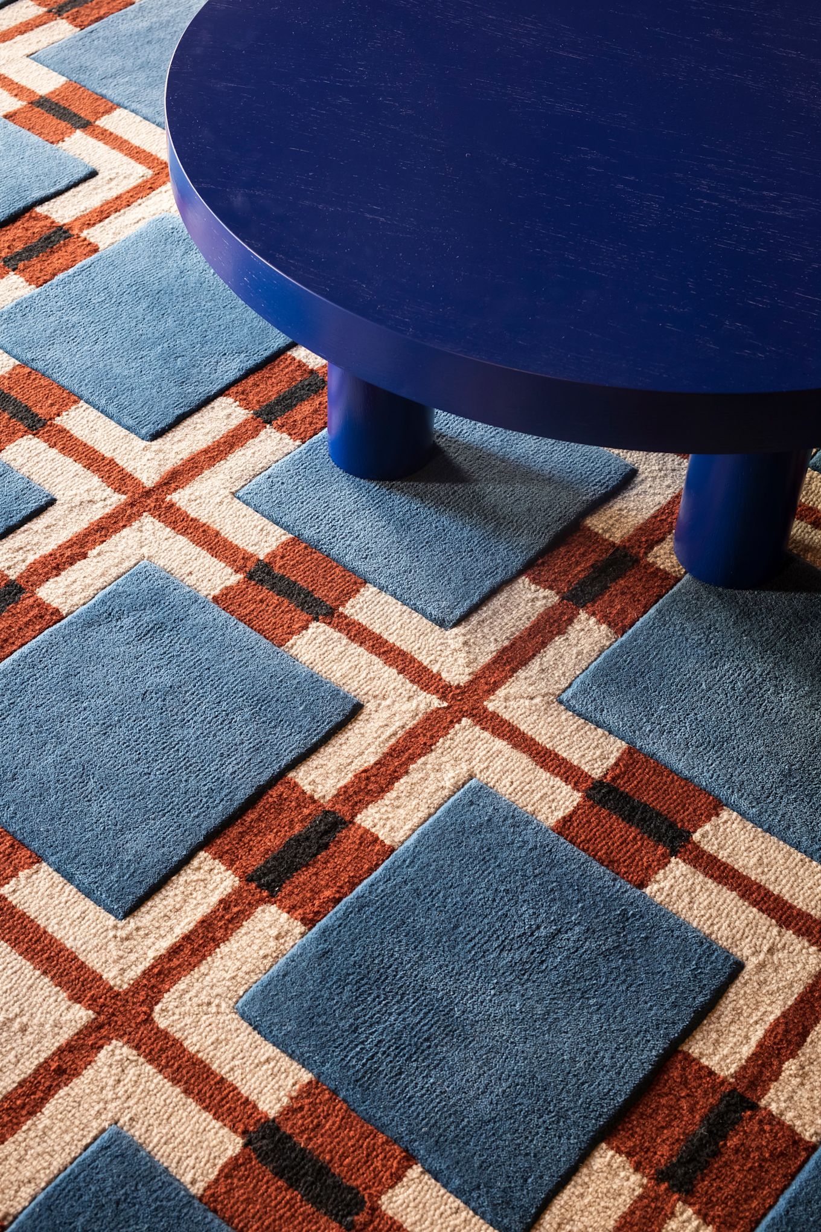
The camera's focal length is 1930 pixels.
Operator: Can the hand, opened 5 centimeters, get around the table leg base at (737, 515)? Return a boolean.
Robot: false
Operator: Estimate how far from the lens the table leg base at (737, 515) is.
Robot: about 171 centimeters
